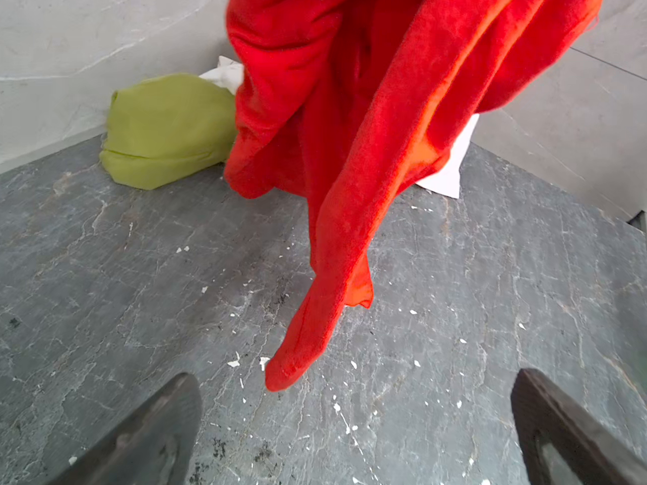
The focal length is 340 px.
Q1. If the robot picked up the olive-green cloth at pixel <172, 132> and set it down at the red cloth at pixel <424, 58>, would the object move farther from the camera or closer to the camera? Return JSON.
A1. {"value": "closer"}

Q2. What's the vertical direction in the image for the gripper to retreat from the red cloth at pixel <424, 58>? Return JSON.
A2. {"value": "down"}

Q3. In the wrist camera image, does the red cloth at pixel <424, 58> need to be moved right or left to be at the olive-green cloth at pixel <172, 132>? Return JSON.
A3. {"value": "left"}

